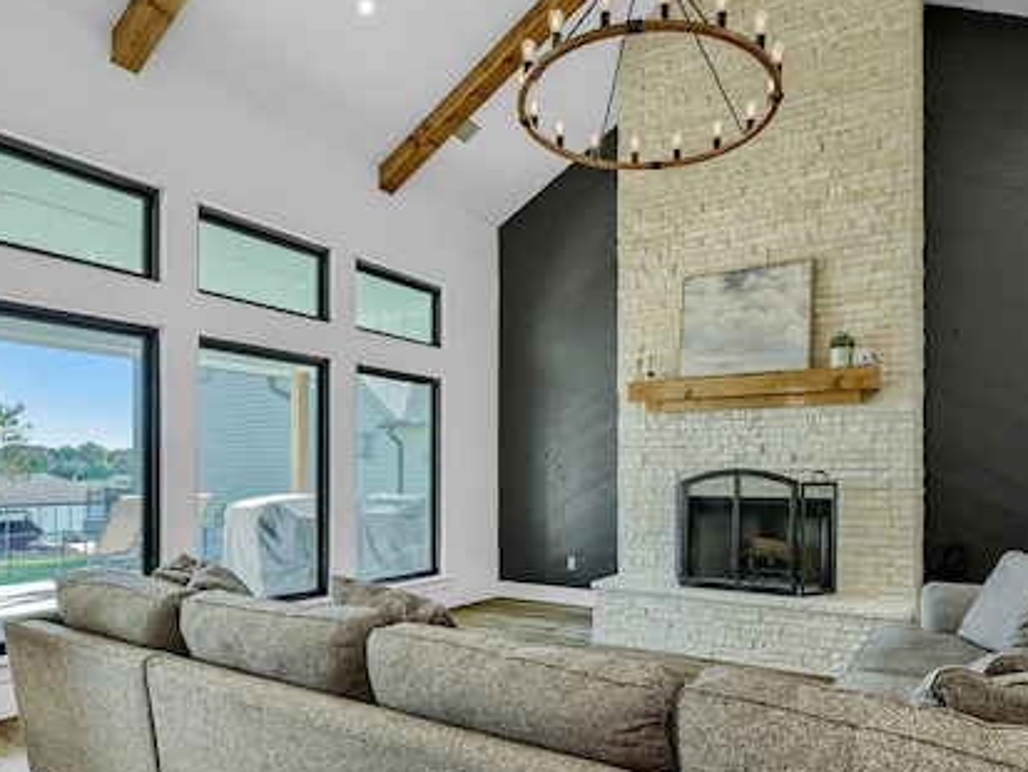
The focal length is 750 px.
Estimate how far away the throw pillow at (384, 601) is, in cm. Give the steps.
Endpoints: (330, 585), (456, 623)
Physical size ≈ 37.7 cm
Size in the image = √((456 − 330)² + (623 − 585)²) = 132 px
Distance from the camera = focal length × physical size / size in the image = 750 × 37.7 / 132 = 214.2 cm
